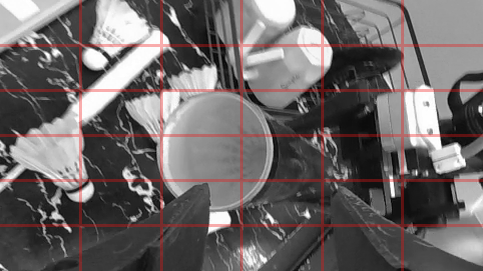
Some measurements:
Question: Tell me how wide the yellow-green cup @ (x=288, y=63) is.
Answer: 8.1 cm

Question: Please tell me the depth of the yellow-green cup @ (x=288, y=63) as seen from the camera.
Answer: 51.5 cm

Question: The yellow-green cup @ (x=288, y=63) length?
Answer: 12.7 cm

